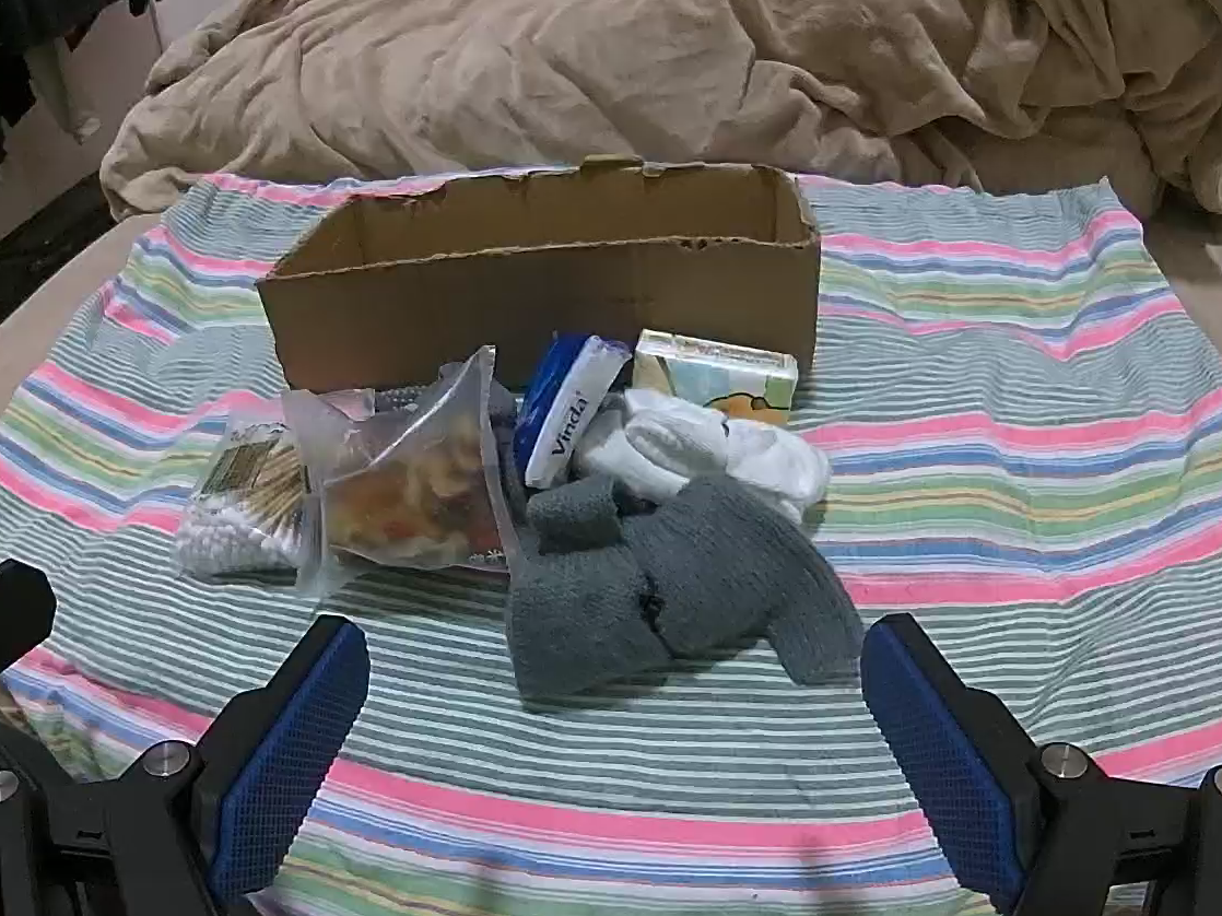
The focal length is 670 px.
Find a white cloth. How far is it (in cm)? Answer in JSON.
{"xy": [645, 438], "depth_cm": 23.4}
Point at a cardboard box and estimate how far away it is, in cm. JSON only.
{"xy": [396, 285], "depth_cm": 27.2}
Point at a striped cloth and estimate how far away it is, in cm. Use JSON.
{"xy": [700, 853], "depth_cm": 17.8}
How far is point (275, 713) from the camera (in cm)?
8.1
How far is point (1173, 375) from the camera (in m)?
0.288
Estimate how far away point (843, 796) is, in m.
0.184
